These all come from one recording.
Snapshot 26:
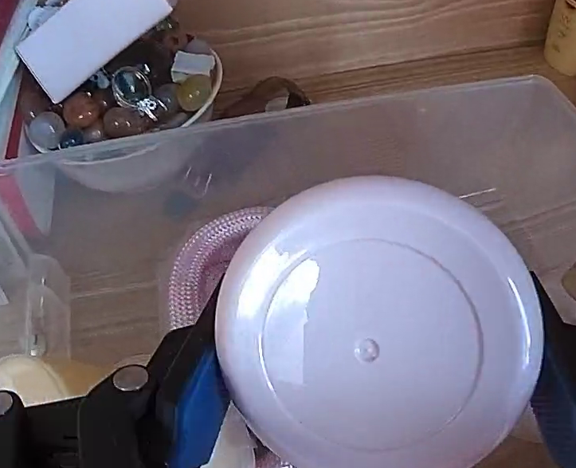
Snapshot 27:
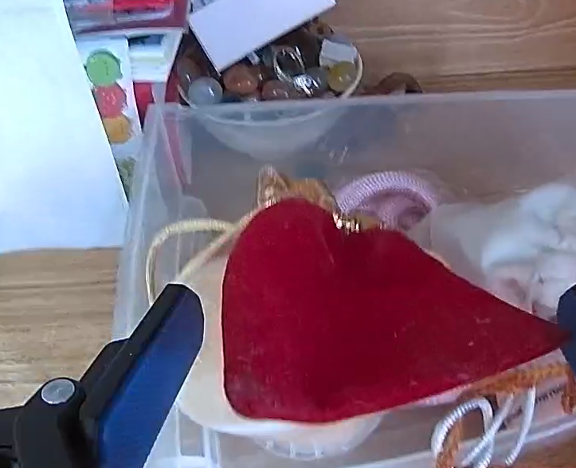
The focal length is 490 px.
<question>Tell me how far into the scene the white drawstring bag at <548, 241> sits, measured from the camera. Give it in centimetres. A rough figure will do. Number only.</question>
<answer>15</answer>
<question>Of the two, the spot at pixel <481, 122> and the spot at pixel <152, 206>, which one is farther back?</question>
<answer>spot at pixel <481, 122></answer>
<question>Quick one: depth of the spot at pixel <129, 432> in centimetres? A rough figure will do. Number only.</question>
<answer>8</answer>
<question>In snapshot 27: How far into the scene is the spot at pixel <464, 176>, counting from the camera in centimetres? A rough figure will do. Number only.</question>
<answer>26</answer>
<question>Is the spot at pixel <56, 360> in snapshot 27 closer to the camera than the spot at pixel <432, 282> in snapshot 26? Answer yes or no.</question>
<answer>No.</answer>
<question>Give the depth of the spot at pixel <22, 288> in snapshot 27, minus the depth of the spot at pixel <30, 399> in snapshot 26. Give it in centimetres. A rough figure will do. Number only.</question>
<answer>14</answer>
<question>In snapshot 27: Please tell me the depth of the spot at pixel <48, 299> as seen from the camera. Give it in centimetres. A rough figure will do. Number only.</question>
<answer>24</answer>
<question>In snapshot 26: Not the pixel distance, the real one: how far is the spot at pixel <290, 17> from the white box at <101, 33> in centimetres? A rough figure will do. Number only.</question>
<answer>14</answer>
